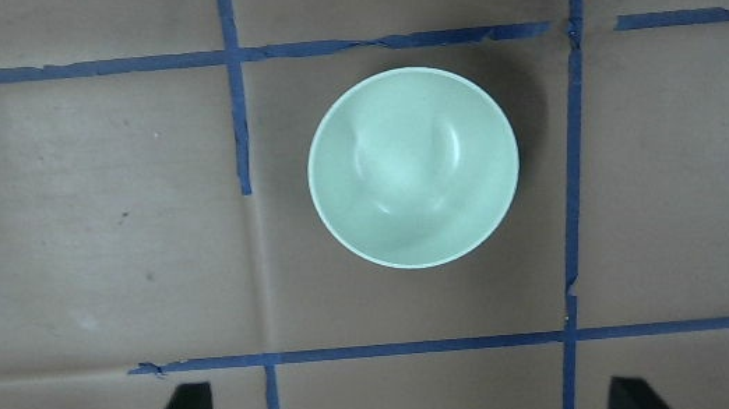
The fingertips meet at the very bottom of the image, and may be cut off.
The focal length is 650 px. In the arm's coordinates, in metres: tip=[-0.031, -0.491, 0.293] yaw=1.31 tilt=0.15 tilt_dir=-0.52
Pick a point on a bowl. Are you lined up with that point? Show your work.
Bowl: at (414, 154)
Where the gripper would land: (393, 148)
Error right in the picture ≈ 0.014 m
Error up in the picture ≈ -0.002 m
Picture right, in the arm's axes = (cos(yaw), sin(yaw)) = (cos(1.31), sin(1.31)) = (0.258, 0.966)
Picture up, in the arm's axes = (-sin(yaw), cos(yaw)) = (-0.966, 0.258)
Move = error right × picture right + error up × picture up = 0.014 × (0.258, 0.966) + (-0.002) × (-0.966, 0.258) = (0.006, 0.013) m
New position = tip + move = (-0.031, -0.491) + (0.006, 0.013) = (-0.025, -0.478) m
Distance to move = √(0.006² + 0.013²) = 0.014 m
Lined up (within 0.02 m)? 0.014 < 0.02, so yes
